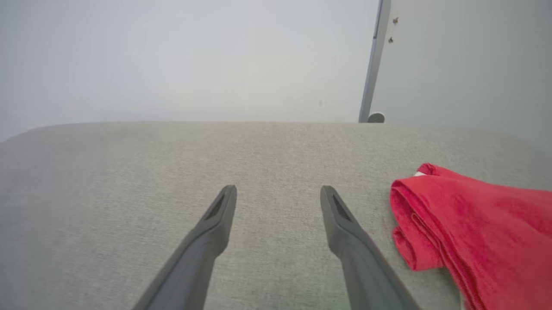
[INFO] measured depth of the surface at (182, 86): 566 millimeters
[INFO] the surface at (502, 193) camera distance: 165 millimeters
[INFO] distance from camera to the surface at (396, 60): 486 millimeters
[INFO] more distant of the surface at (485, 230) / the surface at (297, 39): The surface at (297, 39)
